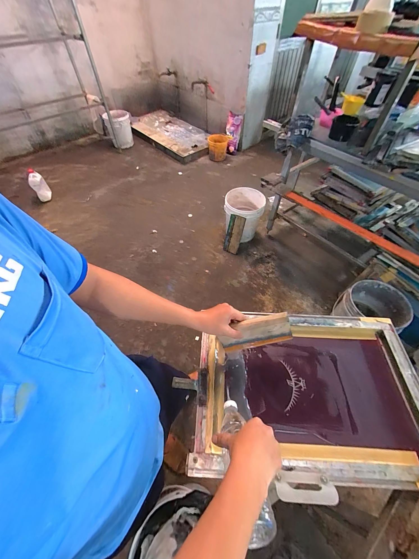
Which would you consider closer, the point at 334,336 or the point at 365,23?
the point at 334,336

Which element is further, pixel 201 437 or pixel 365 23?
pixel 365 23

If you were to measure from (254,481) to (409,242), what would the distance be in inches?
61.98

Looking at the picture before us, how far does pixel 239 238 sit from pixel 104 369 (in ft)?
5.057

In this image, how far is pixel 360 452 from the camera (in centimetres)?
49.8

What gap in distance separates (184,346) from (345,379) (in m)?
0.932

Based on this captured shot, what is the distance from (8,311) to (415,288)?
1580 mm

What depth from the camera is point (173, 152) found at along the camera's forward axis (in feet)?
8.264

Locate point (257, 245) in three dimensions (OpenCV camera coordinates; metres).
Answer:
(0.405, -0.285, 1.814)

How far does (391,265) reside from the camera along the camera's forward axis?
121.7 cm

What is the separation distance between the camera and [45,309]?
0.221 meters

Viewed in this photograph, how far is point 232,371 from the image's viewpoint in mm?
605

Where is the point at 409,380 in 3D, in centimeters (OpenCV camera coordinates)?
(52.1, 26.3, 56.7)

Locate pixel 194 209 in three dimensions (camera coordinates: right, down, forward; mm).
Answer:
(-143, -678, 2101)

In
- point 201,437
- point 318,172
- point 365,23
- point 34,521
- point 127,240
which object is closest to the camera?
point 34,521

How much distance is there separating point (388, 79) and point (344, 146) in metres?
0.446

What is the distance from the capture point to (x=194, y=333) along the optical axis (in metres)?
1.387

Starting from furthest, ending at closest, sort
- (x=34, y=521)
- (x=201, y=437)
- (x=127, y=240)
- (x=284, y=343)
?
(x=127, y=240), (x=284, y=343), (x=201, y=437), (x=34, y=521)

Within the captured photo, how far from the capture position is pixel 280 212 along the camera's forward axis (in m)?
1.760

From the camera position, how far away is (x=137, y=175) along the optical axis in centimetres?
242.4

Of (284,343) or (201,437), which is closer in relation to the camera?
(201,437)

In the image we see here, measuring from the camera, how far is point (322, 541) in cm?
75.4

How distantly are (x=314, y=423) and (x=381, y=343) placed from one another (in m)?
0.307
